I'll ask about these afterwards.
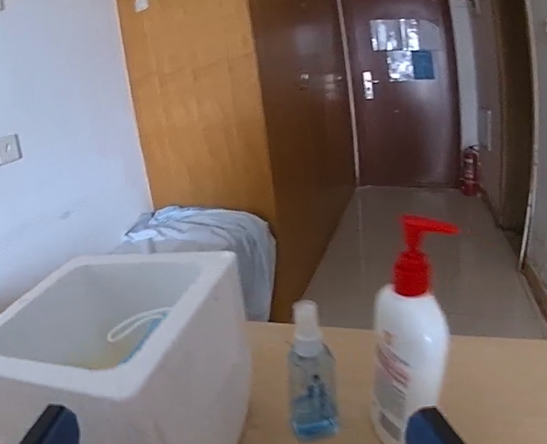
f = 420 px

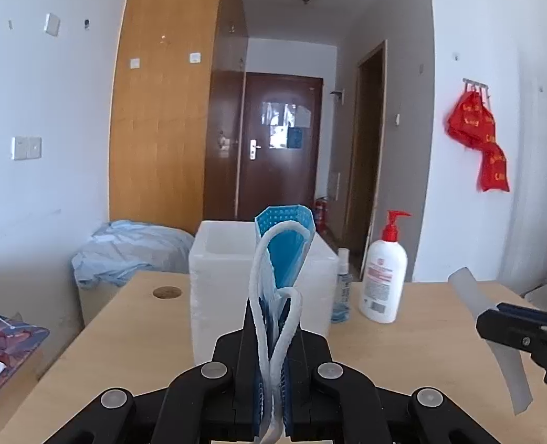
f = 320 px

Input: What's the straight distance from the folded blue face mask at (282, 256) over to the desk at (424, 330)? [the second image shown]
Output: 0.51 metres
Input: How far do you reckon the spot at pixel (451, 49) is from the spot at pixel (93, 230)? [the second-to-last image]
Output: 3.43 metres
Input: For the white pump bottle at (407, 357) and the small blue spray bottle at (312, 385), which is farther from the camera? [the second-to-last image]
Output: The small blue spray bottle
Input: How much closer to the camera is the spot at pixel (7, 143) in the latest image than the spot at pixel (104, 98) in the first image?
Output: 0.71 metres
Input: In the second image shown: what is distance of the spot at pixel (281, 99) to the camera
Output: 4.05 metres
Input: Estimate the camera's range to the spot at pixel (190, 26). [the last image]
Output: 1.55 metres
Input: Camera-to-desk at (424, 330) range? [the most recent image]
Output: 0.51 metres
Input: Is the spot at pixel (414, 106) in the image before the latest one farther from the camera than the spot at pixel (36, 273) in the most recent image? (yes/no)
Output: Yes
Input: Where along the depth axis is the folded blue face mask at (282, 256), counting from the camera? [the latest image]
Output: 0.10 metres
